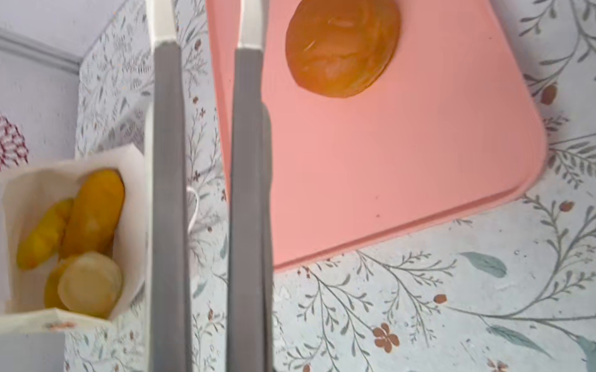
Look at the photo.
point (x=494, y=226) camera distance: 28.7 centimeters
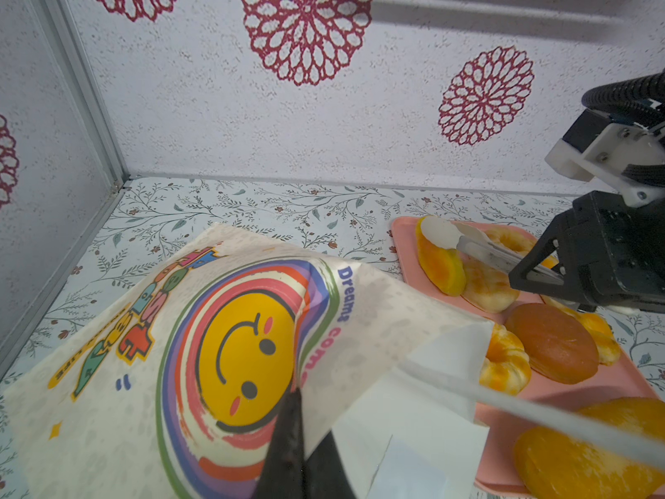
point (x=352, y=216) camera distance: 54.6 centimeters
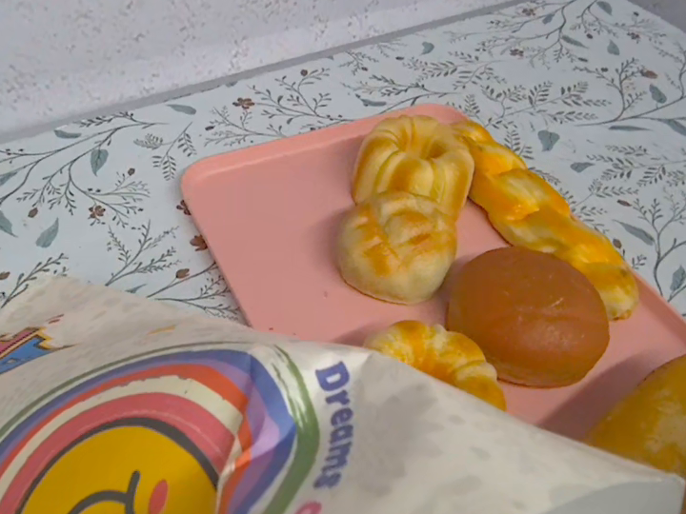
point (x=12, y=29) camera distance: 51.7 centimeters
